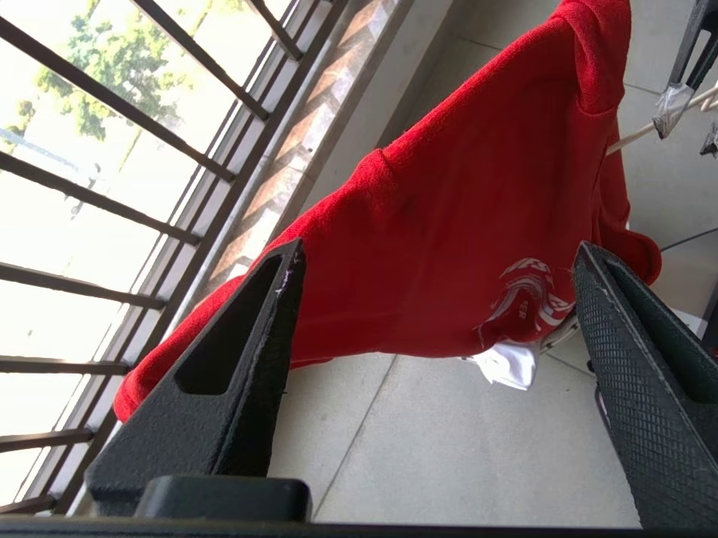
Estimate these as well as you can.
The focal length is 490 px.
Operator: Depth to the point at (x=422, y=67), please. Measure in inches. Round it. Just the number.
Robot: 45
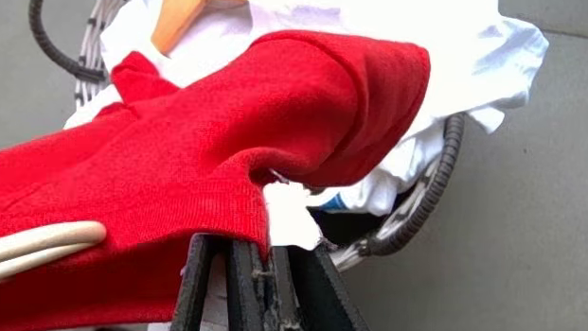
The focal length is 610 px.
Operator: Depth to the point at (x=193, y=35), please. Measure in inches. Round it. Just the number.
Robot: 24
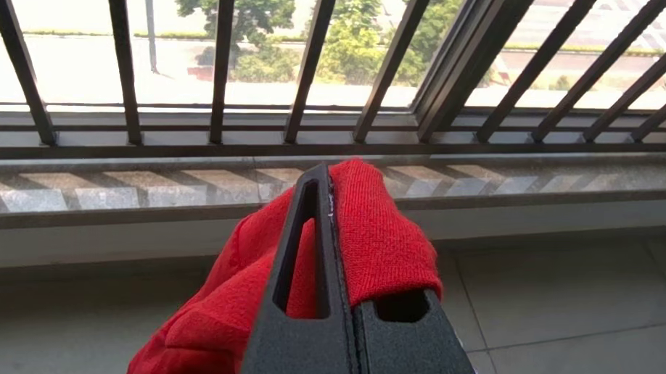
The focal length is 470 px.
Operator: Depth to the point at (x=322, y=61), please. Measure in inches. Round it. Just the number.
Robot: 31
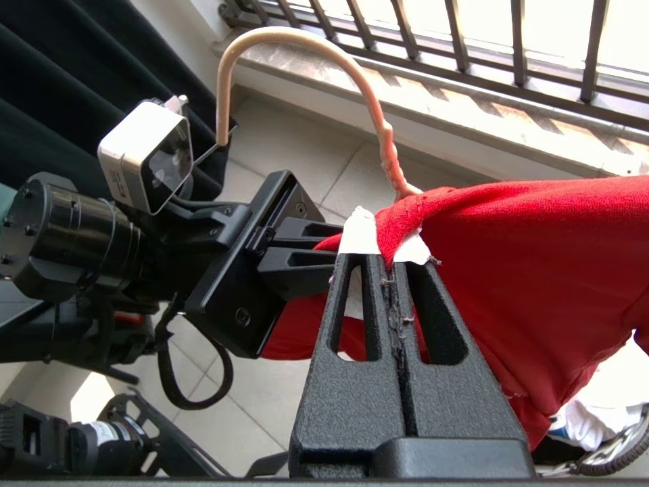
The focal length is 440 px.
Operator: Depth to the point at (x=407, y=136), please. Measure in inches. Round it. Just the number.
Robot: 47
